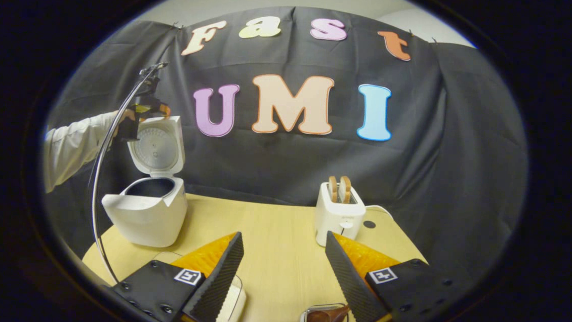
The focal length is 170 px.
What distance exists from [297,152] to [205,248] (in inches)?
25.56

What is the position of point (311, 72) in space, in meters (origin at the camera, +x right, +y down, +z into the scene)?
(0.116, -0.466, 0.645)

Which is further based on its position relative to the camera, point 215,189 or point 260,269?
point 215,189

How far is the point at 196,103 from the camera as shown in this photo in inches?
27.62

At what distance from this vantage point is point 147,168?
46.0cm

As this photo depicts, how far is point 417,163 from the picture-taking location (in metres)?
0.616

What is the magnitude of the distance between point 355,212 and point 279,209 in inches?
13.50

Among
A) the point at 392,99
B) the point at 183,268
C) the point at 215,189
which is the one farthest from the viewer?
the point at 215,189

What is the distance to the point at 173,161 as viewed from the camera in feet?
1.573

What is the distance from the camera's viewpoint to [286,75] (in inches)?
25.83

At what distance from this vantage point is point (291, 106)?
26.94 inches

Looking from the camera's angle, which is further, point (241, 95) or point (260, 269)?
point (241, 95)

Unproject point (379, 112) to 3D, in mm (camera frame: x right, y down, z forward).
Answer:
(430, -260, 632)

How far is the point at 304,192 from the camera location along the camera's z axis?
762mm

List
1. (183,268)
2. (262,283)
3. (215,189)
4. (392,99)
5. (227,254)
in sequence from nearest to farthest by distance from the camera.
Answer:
(183,268)
(227,254)
(262,283)
(392,99)
(215,189)

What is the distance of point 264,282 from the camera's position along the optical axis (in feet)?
0.949

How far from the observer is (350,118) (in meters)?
0.666

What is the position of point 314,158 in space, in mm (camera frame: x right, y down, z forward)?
(128, -15, 722)

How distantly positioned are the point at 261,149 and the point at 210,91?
436 mm

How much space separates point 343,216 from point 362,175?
1.233ft

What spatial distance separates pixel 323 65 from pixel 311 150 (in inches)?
18.82

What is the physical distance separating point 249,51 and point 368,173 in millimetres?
897

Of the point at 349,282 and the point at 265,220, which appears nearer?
the point at 349,282
